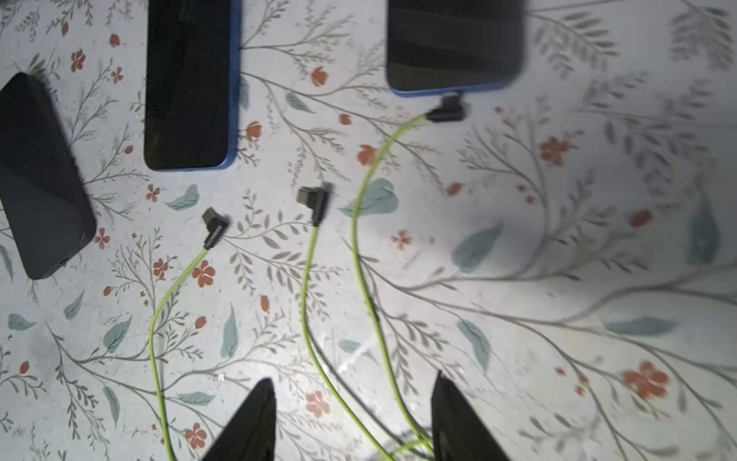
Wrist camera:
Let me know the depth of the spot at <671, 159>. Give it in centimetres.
15.9 centimetres.

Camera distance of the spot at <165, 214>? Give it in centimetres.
22.9 centimetres.

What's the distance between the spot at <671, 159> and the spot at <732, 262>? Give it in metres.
0.048 metres.

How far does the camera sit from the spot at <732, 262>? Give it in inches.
6.1 inches.

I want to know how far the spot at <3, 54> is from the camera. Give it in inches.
10.8 inches.

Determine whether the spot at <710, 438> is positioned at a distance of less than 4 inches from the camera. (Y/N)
N.

